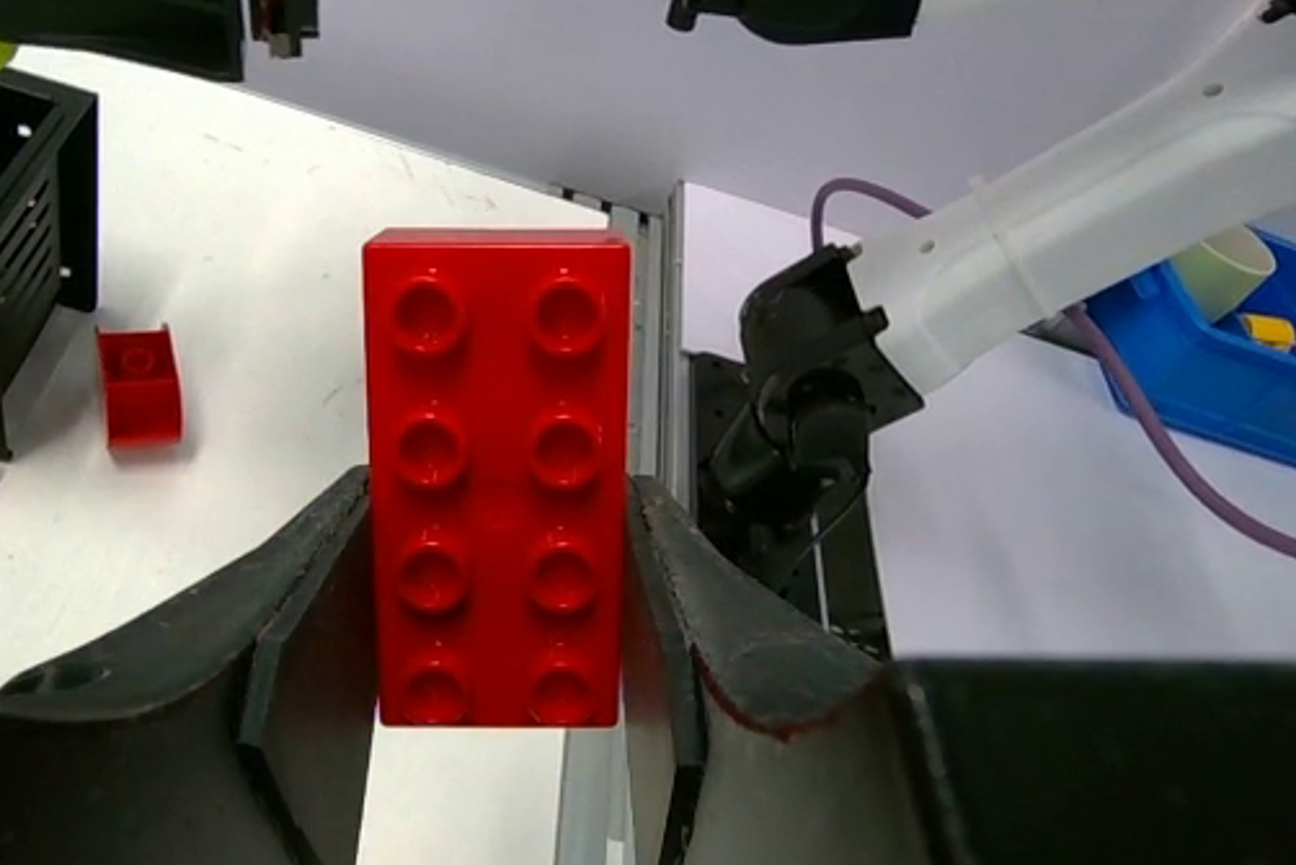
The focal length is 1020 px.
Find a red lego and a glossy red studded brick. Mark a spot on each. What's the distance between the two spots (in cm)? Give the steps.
Red lego: at (494, 326), depth ~ 12.0 cm
Glossy red studded brick: at (138, 360), depth ~ 45.9 cm
Offset in the image plane ~ 17.7 cm
Depth offset = 45.9 - 12.0 = 33.9 cm
Total distance = sqrt(offset in the image plane**2 + depth offset**2) = sqrt(17.7**2 + 33.9**2) = 38.2 cm
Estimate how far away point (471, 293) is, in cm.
11.9
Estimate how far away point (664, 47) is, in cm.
69.4
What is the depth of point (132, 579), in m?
0.43
